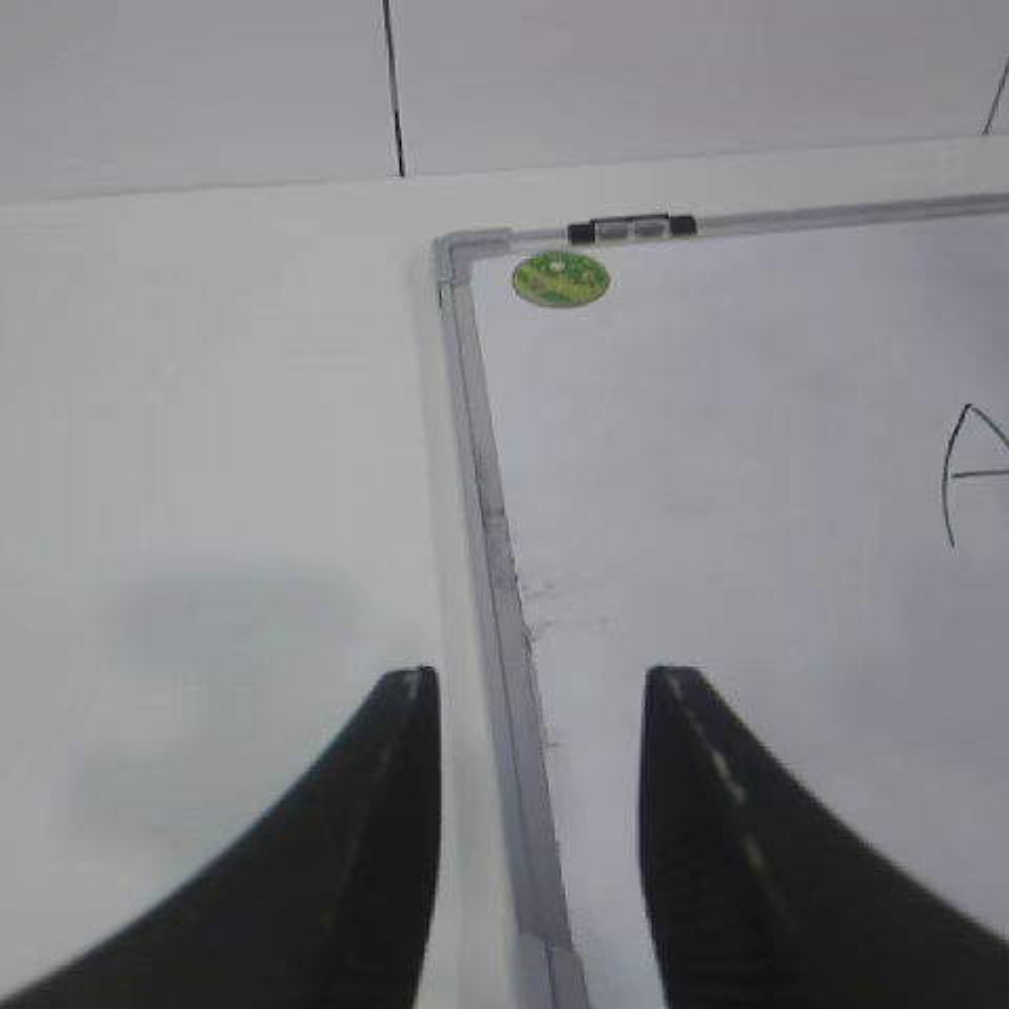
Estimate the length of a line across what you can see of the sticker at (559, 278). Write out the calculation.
True size ≈ 5.3 cm
Edges: (513, 278), (608, 278)
Size in the image = 608 - 513 = 95 px
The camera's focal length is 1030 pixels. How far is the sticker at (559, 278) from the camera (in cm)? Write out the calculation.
Distance = focal length × true size / size in the image = 1030 × 5.3 / 95 = 57.5 cm
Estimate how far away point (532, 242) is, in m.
0.60
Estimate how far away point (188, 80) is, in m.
0.61
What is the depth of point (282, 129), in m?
0.64
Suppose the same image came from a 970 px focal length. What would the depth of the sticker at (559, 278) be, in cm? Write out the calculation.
Distance = focal length × true size / size in the image = 970 × 5.3 / 95 = 54.1 cm
